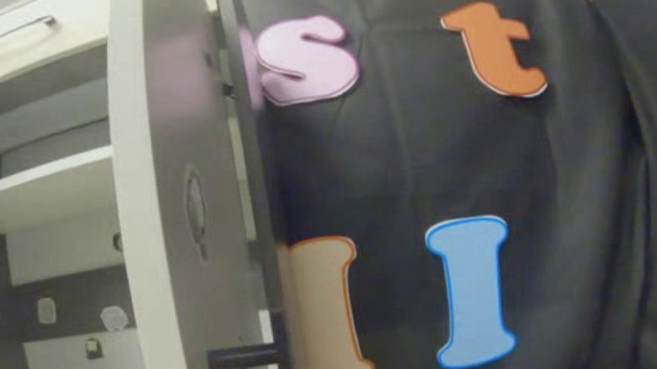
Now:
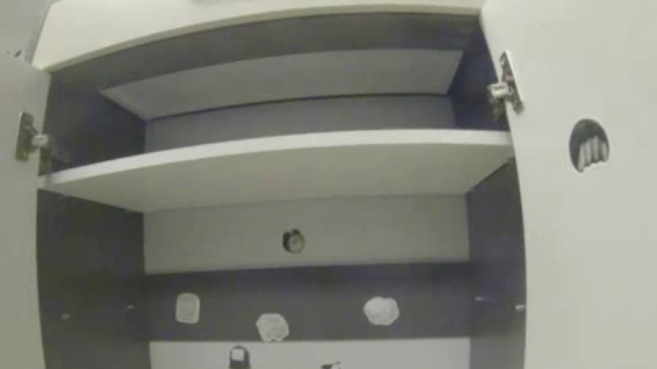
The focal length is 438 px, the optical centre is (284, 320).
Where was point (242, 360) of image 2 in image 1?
[96, 350]
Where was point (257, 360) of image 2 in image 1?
[107, 348]
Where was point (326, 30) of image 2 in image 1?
[88, 63]
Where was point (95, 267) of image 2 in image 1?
out of view
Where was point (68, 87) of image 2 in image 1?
out of view
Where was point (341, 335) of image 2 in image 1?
hidden
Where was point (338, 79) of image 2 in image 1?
hidden
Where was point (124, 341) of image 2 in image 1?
out of view
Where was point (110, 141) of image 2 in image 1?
out of view
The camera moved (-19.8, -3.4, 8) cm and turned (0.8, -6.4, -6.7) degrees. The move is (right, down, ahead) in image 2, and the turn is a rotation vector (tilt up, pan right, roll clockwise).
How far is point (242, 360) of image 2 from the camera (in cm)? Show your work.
Match in image 1: (96, 350)
Lens distortion: too large to triangulate
Estimated depth ≈ 70.6 cm
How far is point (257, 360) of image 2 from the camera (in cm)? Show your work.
Match in image 1: (107, 348)
Lens distortion: too large to triangulate
Estimated depth ≈ 70.0 cm
